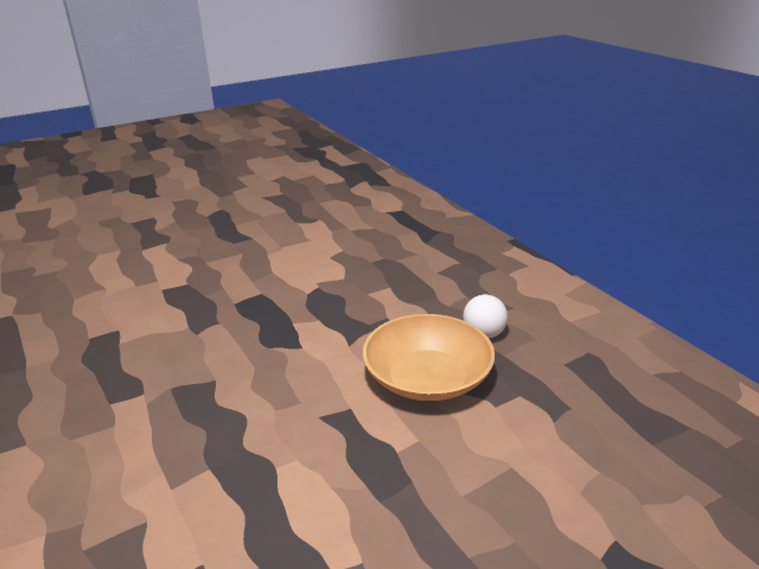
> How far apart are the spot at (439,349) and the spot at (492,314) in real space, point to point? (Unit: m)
0.08 meters.
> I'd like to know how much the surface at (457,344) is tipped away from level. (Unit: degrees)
43 degrees.
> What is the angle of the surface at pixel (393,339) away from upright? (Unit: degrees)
42 degrees.
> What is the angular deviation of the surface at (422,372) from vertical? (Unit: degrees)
90 degrees.
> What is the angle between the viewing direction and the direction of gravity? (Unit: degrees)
59 degrees.
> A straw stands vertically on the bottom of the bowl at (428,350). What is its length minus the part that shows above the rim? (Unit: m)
0.03 meters.
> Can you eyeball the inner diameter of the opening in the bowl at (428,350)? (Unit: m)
0.15 meters.
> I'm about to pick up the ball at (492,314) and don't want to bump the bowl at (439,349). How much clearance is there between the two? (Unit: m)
0.01 meters.
